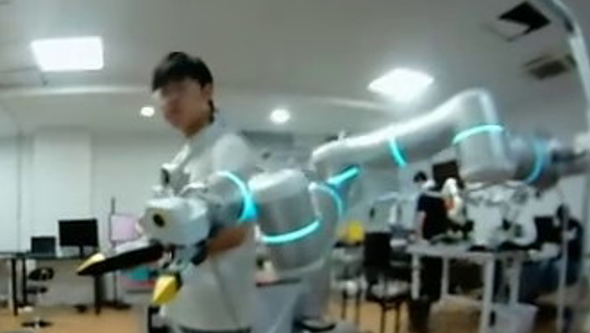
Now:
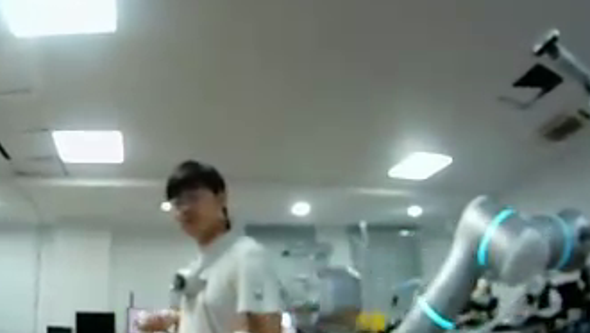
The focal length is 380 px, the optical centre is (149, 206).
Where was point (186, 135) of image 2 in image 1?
[167, 36]
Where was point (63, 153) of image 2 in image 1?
[42, 62]
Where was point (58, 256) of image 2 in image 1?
[38, 166]
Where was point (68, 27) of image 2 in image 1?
out of view
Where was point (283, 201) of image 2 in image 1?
[263, 108]
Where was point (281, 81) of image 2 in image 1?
out of view
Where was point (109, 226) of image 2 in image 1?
[89, 133]
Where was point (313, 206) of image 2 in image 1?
[292, 115]
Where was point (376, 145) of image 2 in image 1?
[357, 58]
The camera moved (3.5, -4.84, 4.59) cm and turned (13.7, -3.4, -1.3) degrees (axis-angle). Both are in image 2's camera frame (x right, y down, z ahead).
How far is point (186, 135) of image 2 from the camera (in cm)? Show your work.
Match in image 1: (167, 36)
Lens distortion: too large to triangulate
Depth by eye ~ 326.0 cm
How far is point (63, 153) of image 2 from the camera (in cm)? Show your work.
Match in image 1: (42, 62)
Lens distortion: too large to triangulate
Depth by eye ~ 345.8 cm
